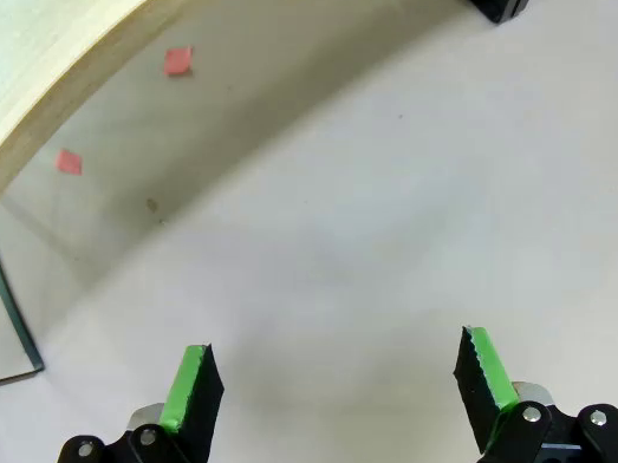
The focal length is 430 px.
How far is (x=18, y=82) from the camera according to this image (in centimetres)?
9.4

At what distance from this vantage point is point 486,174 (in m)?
0.226

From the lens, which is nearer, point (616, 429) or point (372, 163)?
point (616, 429)

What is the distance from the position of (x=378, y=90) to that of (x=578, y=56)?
5.31 inches

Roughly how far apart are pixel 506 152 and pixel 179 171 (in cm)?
19.6

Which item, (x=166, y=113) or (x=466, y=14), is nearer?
(x=466, y=14)

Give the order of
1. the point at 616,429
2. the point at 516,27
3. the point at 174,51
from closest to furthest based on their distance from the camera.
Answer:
1. the point at 616,429
2. the point at 516,27
3. the point at 174,51

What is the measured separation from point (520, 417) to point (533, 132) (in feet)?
0.618

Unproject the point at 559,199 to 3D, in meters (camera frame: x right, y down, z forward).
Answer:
(0.144, -0.019, 0.218)

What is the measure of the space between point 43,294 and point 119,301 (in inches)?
2.91

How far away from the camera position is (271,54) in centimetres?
25.2

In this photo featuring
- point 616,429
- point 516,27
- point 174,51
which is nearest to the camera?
point 616,429

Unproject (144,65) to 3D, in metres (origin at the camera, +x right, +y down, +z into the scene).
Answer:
(-0.115, -0.115, 0.269)

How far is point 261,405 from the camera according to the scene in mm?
239

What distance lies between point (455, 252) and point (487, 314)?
0.131 feet

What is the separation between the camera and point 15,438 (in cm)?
27.3

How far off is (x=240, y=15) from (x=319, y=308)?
0.195 m

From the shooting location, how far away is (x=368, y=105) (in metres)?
0.240

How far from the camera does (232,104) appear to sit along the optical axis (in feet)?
0.834

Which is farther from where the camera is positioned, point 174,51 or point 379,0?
point 174,51

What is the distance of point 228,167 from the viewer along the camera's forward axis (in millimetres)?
252

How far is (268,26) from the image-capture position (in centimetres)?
25.4

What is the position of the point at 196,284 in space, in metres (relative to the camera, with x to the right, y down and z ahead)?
(-0.068, 0.031, 0.251)
